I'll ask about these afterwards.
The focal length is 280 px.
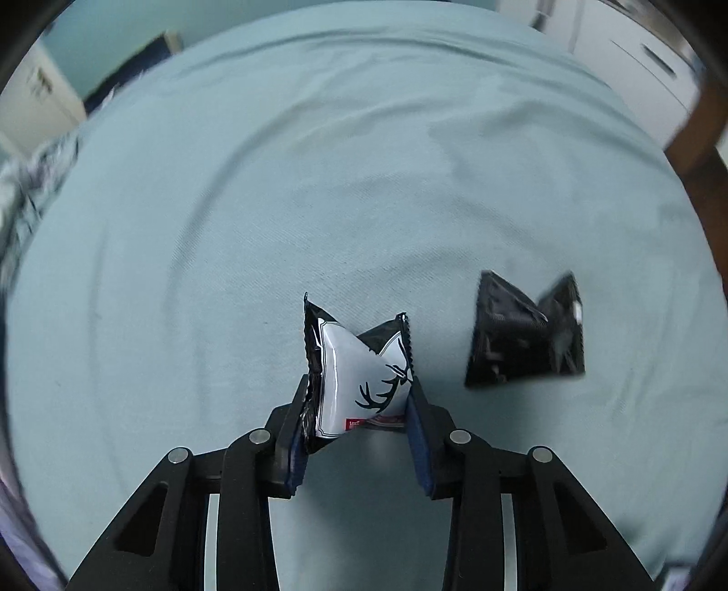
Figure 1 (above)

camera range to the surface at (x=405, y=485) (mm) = 112
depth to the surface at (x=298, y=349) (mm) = 132
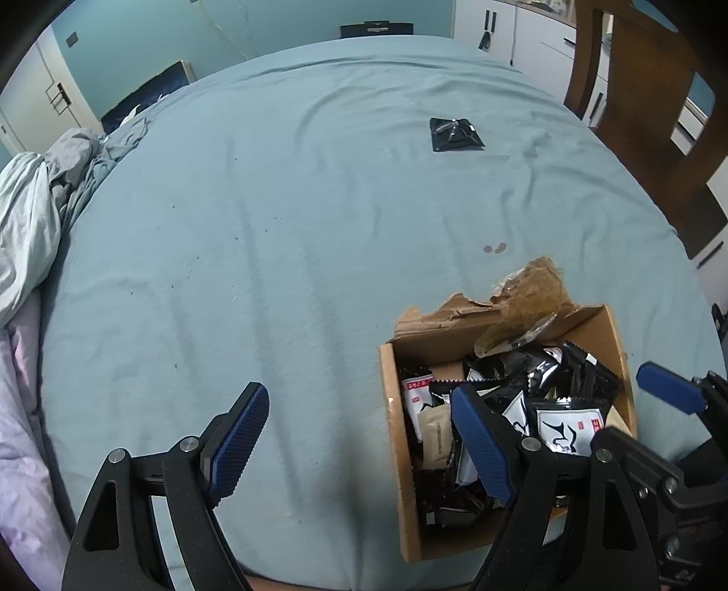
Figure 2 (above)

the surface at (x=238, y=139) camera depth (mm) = 348
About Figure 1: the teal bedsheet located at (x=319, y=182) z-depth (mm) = 157
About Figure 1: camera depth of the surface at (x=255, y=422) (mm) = 124
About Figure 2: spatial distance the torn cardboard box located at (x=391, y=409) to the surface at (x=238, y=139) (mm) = 433
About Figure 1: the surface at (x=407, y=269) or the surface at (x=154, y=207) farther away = surface at (x=154, y=207)
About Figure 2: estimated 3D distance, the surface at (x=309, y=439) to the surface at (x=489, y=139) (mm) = 421
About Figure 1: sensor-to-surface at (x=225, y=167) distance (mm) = 169
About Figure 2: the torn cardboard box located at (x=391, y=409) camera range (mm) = 137
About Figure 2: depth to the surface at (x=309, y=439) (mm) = 195
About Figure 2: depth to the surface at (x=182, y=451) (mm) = 65
